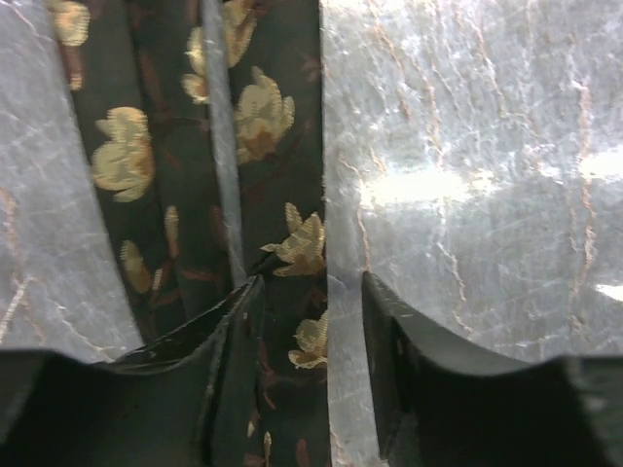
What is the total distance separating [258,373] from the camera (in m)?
0.165

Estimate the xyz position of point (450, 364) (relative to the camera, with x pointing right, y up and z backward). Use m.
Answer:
(0.023, -0.022, -0.066)

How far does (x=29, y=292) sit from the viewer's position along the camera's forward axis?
14.9cm

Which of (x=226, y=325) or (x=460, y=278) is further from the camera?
(x=460, y=278)

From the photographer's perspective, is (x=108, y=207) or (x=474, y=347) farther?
(x=108, y=207)

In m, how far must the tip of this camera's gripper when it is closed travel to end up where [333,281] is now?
0.011

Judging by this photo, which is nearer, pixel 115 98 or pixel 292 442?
pixel 115 98

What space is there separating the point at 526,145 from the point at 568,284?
0.066 m

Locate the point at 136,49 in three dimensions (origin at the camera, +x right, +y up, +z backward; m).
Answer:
(-0.060, 0.062, -0.125)

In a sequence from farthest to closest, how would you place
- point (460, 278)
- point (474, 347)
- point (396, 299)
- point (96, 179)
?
point (460, 278), point (96, 179), point (396, 299), point (474, 347)

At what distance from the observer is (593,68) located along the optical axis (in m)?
0.138

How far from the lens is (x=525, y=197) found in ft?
0.495

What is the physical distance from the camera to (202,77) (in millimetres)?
129

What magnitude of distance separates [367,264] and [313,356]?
4.7cm

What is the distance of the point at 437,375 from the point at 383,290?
0.064 metres

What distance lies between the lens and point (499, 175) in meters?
0.147

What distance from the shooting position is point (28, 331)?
0.154 m

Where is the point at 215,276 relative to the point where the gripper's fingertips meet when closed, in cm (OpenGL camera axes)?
(-3.9, 0.2, -0.2)

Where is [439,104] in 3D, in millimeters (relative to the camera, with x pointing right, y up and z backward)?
(44, 47, -138)

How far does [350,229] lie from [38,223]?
0.118 meters

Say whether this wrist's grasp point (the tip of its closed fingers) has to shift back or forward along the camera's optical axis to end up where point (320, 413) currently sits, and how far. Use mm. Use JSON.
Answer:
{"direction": "forward", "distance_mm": 24}

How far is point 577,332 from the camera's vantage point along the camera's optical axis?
0.173 metres

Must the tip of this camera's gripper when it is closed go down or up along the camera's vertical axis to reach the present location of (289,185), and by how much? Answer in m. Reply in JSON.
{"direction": "up", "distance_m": 0.037}

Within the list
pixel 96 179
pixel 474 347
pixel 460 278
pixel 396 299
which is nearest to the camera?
pixel 474 347

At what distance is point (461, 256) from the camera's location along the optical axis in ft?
0.515

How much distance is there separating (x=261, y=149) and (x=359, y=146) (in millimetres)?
36

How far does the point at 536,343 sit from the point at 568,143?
0.089 m
